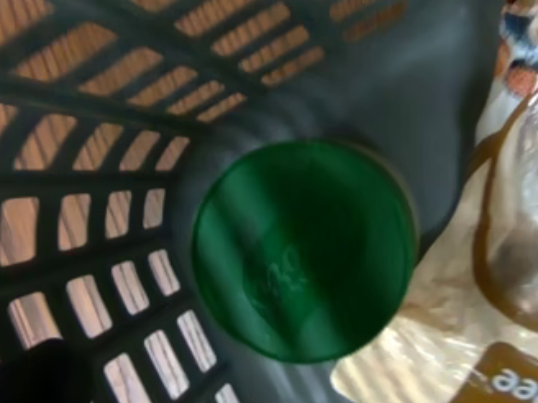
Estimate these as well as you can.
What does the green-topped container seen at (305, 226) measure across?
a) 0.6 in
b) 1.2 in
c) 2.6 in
c)

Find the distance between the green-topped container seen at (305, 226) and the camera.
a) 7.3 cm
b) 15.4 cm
b)

